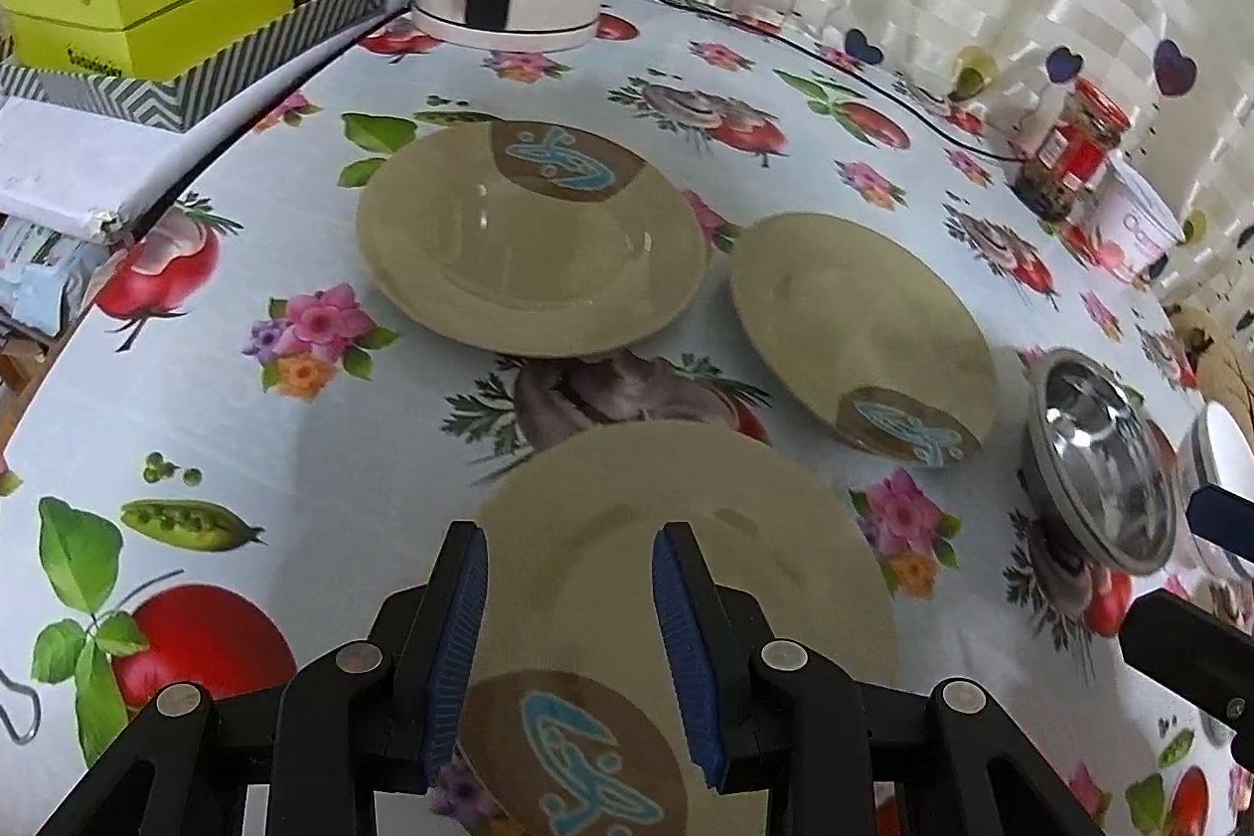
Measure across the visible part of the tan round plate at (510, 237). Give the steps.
True size ≈ 14.8 cm
Opposite edges: (358, 229), (708, 249)
Size in pixels = √((708 - 358)² + (249 - 229)²) = 351 px
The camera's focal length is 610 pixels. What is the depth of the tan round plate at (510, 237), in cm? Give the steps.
Depth = focal length · true size / size in pixels = 610 · 14.8 / 351 = 25.7 cm
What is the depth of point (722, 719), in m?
0.070
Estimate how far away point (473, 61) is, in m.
0.360
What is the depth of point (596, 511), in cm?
19.1
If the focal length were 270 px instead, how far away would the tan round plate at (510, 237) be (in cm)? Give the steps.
Depth = focal length · true size / size in pixels = 270 · 14.8 / 351 = 11.4 cm
